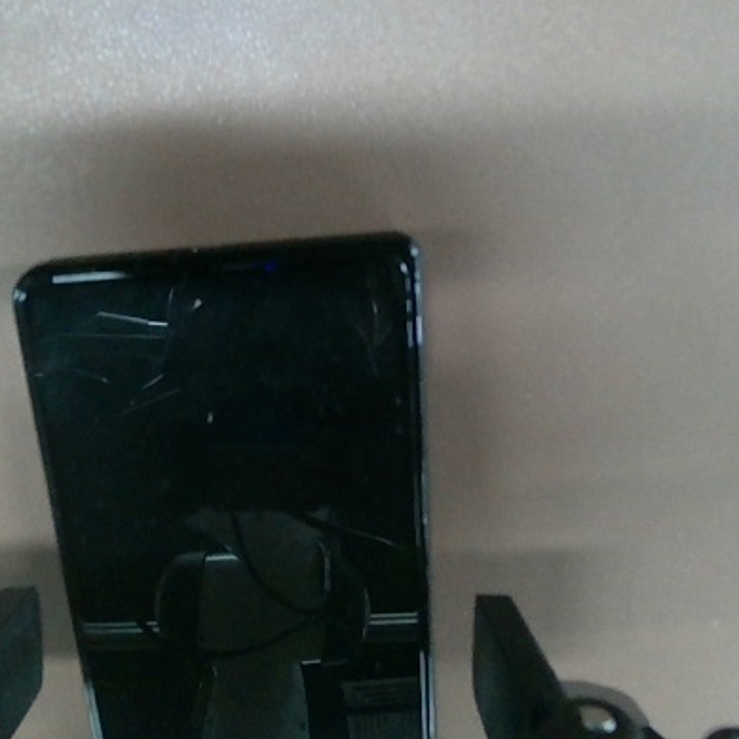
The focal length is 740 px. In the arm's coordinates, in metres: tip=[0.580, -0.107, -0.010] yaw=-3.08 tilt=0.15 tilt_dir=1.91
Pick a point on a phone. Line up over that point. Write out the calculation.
Phone: at (232, 530)
Going straight down, the gripper lands at: (264, 610)
Offset right in the picture ≈ -0.005 m
Offset up in the picture ≈ 0.032 m
Picture right, in the arm's axes = (cos(yaw), sin(yaw)) = (cos(-3.08), sin(-3.08)) = (-0.998, -0.062)
Picture up, in the arm's axes = (-sin(yaw), cos(yaw)) = (0.062, -0.998)
Move = offset right × picture right + offset up × picture up = -0.005 × (-0.998, -0.062) + 0.032 × (0.062, -0.998) = (0.007, -0.032) m
Target = tip + move = (0.580, -0.107) + (0.007, -0.032) = (0.587, -0.139) m
Length of the move = √(0.007² + (-0.032)²) = 0.033 m
Lined up before moving (within 0.02 m)? 0.033 ≥ 0.02, so no
